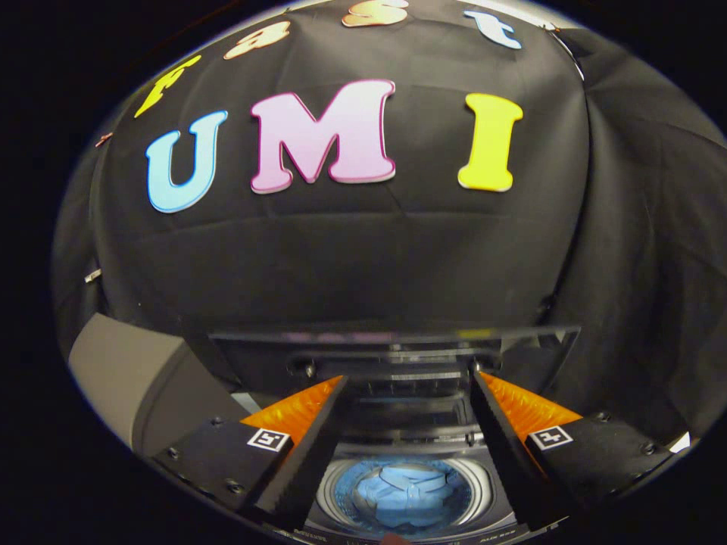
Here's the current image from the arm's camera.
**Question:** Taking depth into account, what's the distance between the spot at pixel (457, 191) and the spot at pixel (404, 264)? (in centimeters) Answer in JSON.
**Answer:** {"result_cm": 24.4}

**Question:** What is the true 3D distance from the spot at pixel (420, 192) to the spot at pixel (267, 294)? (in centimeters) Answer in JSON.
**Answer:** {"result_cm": 50.2}

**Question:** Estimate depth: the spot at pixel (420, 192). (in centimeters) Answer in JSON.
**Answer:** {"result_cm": 54.1}

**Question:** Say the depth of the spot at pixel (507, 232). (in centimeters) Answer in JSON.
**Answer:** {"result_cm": 56.2}

